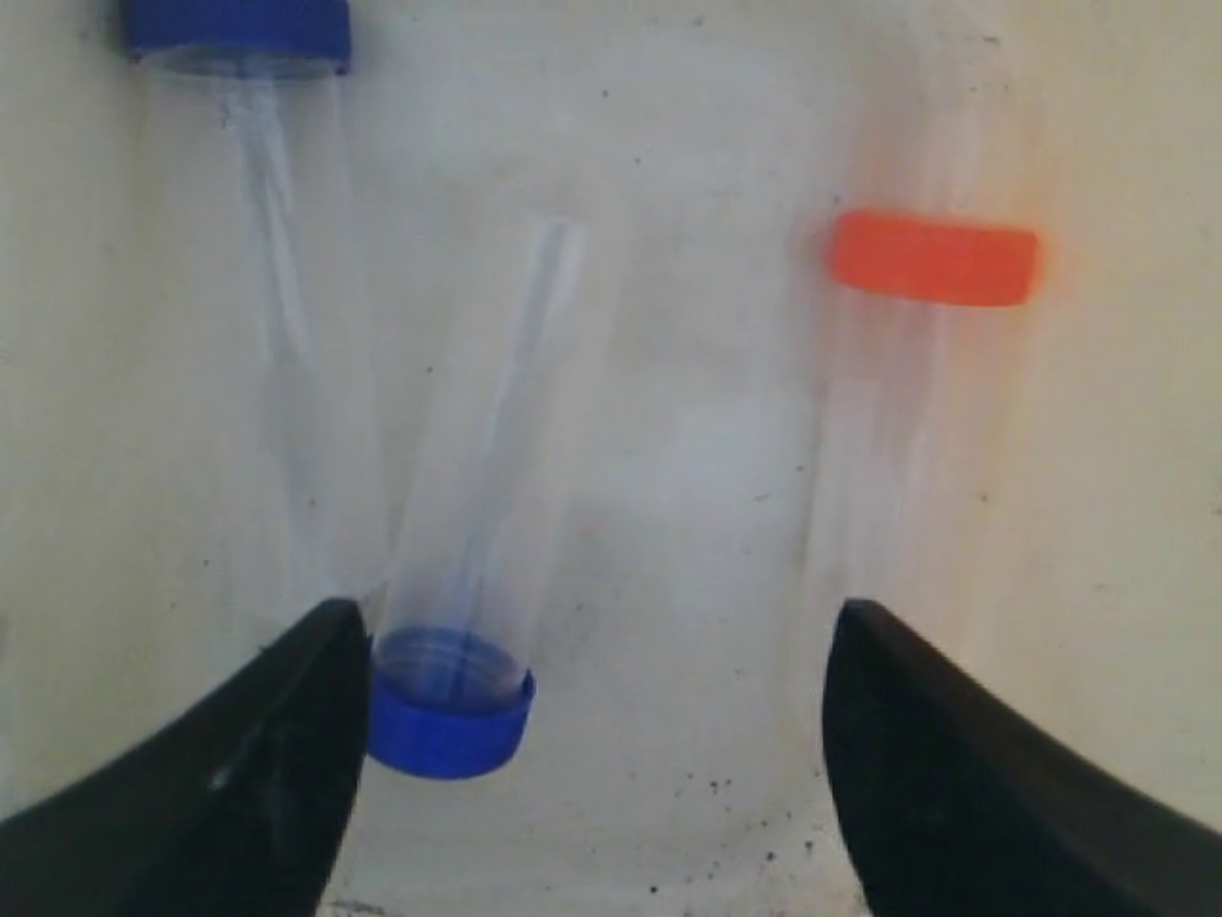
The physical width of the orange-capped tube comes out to 1.5 cm.
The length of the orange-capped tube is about 3.7 cm.
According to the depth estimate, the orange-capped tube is 16.4 cm from the camera.
